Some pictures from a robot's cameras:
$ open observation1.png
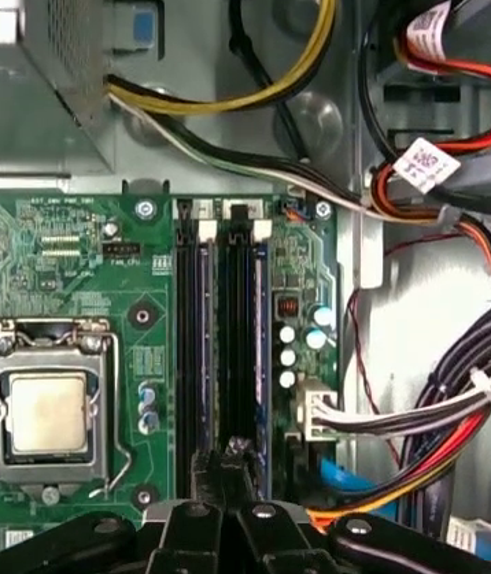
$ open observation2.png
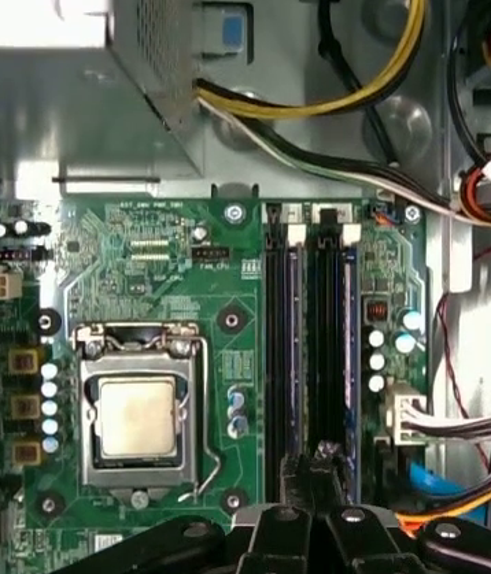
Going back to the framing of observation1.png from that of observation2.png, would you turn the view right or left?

Right

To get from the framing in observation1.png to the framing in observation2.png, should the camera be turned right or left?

Left

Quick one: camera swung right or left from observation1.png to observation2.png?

Left

